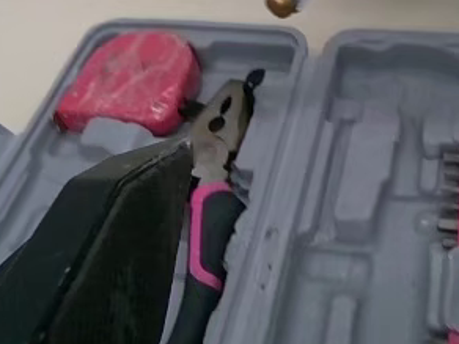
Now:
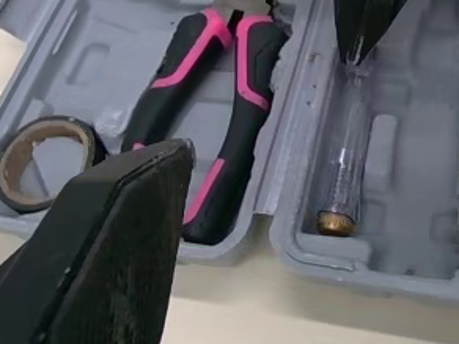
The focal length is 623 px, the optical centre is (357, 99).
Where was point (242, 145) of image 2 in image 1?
[192, 331]
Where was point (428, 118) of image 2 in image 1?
[388, 302]
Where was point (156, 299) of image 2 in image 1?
on the gripper
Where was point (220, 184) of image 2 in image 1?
out of view
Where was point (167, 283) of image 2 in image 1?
on the gripper
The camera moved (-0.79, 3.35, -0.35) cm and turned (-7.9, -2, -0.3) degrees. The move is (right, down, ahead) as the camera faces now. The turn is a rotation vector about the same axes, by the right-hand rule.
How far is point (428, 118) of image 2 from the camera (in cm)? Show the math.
In image 1: (388, 302)
Lens distortion: small
Without the rotation = (388, 302) rotated by (7.9, 2, 0.3) degrees = (408, 211)
Disparity in y = 211 - 118 = 93 px
Pixels from centre = 211 - 99 = 112 px
Depth = (focal length * move down - pixels from centre * move ahead) / disparity = (623 * 3.35 - 112 * (-0.35)) / 93 = (2087.05 - (-39.2)) / 93 = 2126.25 / 93 = 22.9 cm
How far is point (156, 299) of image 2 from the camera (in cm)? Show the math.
In image 1: it moves with the camera, so can't triangulate
Depth ≈ 8.3 cm
